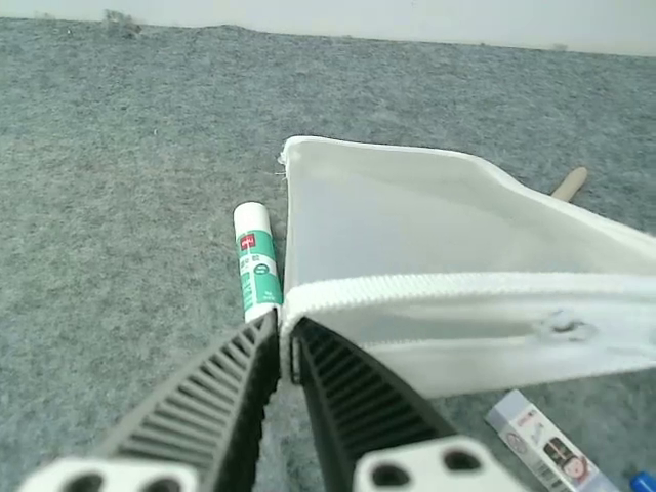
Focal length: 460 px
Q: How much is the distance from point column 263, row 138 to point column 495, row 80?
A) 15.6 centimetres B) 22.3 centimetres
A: B
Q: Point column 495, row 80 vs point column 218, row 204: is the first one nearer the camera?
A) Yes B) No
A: B
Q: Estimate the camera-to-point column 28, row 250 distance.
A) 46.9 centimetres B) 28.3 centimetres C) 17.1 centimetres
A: B
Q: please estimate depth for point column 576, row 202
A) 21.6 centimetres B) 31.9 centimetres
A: B
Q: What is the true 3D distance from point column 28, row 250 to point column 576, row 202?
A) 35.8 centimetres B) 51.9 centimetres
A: A
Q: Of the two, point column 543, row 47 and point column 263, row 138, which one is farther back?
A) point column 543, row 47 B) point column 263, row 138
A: A
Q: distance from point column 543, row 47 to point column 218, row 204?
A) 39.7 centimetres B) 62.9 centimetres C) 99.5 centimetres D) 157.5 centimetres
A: A
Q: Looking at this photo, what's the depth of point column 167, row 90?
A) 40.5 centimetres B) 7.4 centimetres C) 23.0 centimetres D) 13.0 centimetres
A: A
